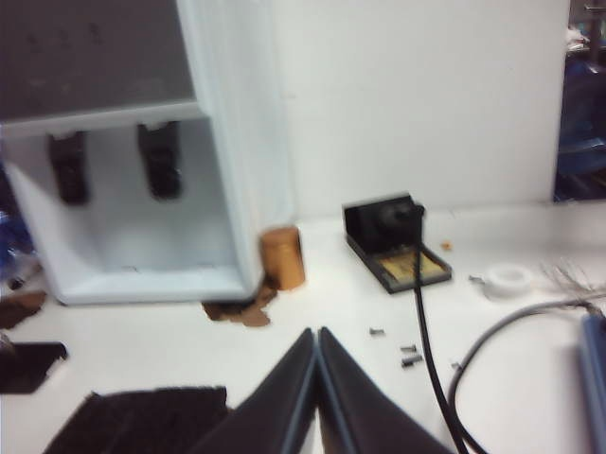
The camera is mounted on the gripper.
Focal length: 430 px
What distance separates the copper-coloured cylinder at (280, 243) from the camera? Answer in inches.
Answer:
18.4in
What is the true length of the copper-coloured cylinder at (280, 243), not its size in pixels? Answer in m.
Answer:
0.069m
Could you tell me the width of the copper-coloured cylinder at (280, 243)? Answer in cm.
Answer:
4.5cm
